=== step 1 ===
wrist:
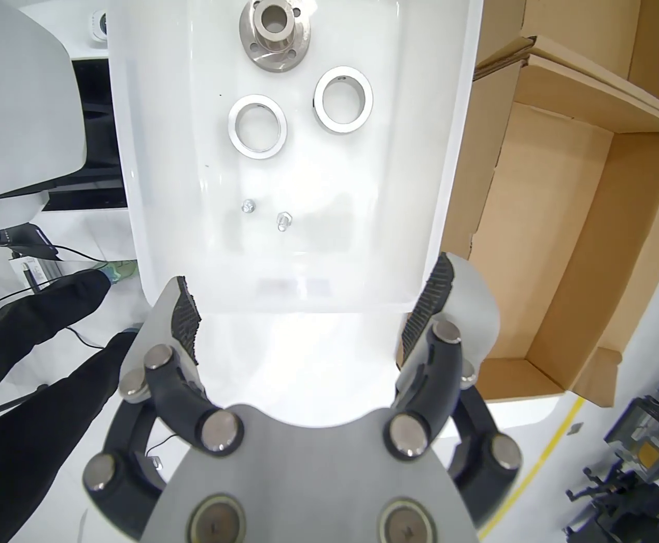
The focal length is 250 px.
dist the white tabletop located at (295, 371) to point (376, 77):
32.9 centimetres.
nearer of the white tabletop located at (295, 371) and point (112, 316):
The white tabletop located at (295, 371).
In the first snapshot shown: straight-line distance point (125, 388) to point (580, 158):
42.3 centimetres.
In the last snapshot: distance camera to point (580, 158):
26.3 centimetres.
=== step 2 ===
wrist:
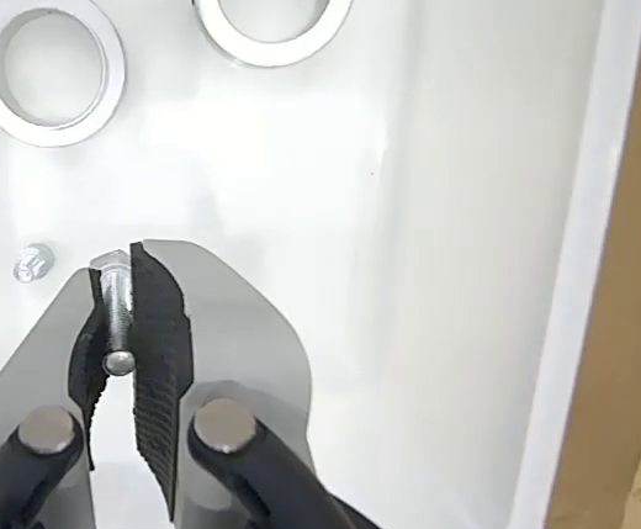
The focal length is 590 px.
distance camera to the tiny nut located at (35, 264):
19.8 centimetres.
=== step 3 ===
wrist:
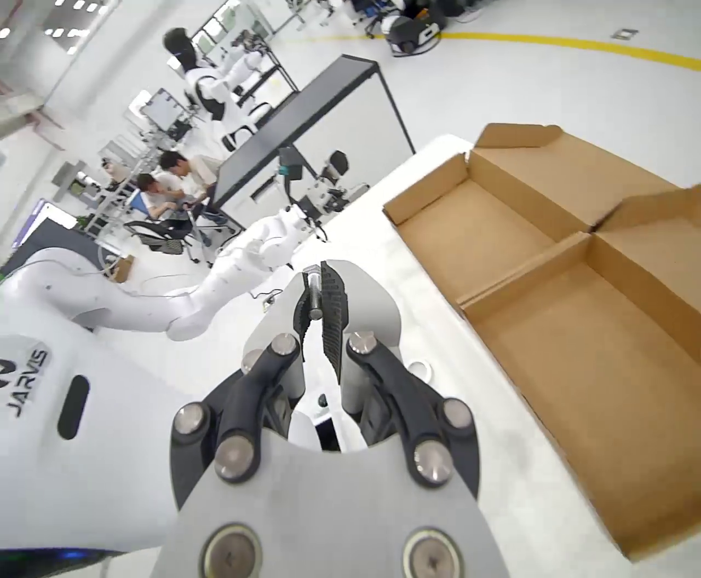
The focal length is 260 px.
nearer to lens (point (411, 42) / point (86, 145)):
Point (411, 42).
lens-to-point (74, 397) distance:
27.2 centimetres.
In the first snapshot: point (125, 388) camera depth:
7.3 centimetres.
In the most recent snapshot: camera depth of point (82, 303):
42.0 centimetres.
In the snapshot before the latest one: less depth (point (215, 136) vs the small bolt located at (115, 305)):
The small bolt located at (115, 305).
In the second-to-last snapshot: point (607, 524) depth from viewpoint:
20.3 centimetres.
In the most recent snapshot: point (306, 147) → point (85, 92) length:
720.3 centimetres.
